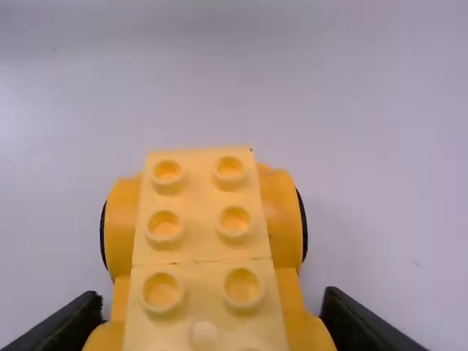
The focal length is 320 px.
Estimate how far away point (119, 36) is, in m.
0.22
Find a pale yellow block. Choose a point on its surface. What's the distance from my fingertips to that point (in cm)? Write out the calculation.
Where the fingertips would meet: at (211, 307), depth ~ 9.5 cm
Pale yellow block: at (200, 317), depth ~ 6.4 cm
Forward = object depth - fingertip depth = 6.4 - 9.5 = -3.1 cm
Right of the fingertips ~ -0.2 cm
Down from the fingertips ~ -0.9 cm
Straight-line distance = sqrt(forward**2 + right**2 + down**2) = sqrt((-3.1)**2 + (-0.2)**2 + (-0.9)**2) = 3.2 cm
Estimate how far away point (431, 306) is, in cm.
9.9
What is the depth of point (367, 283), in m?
0.10
